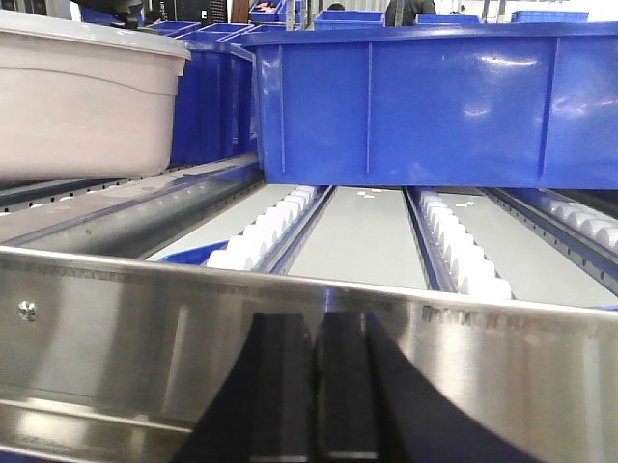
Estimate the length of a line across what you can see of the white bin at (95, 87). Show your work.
Physical size ≈ 14.7 cm
Edges: (95, 25), (95, 177)
Apparent size = 177 - 25 = 152 px
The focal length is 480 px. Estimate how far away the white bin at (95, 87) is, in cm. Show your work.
Depth = focal length × physical size / apparent size = 480 × 14.7 / 152 = 46.4 cm
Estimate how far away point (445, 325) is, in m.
0.161
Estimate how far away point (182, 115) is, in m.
0.659
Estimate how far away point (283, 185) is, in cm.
61.5
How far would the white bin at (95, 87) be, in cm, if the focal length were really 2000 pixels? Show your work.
Depth = focal length × physical size / apparent size = 2000 × 14.7 / 152 = 193.4 cm
